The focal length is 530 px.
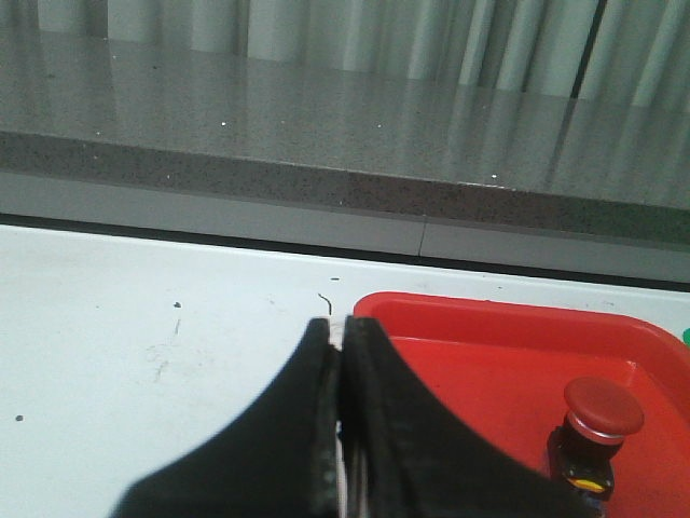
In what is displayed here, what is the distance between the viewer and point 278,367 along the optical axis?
389mm

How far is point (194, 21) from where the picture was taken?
1.07 meters

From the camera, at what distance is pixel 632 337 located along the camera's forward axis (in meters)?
0.44

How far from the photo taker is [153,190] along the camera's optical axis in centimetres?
53.0

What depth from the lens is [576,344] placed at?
1.446 ft

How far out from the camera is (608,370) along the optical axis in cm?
43.1

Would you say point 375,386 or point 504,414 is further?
point 504,414

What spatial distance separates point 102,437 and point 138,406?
2.9 cm

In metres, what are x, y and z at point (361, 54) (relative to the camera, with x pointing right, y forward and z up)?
(0.034, 1.135, 0.386)

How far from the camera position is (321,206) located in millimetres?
536

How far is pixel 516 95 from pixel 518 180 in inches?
24.77

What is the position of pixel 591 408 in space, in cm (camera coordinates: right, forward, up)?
(12.3, 26.7, -8.7)

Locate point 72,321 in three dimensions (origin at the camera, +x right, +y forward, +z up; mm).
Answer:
(-210, 409, -66)

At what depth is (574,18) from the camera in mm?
1093

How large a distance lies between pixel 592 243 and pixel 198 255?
15.98 inches

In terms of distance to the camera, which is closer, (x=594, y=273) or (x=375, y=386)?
(x=375, y=386)

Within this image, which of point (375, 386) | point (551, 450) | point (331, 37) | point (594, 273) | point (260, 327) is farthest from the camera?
point (331, 37)

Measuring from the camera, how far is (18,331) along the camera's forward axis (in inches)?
15.34

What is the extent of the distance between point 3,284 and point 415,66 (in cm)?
91.0

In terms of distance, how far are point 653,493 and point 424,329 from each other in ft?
0.60

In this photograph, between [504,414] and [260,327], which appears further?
[260,327]

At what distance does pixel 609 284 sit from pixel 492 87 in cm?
70.2

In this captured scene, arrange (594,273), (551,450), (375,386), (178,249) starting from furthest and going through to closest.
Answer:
(594,273) → (178,249) → (551,450) → (375,386)
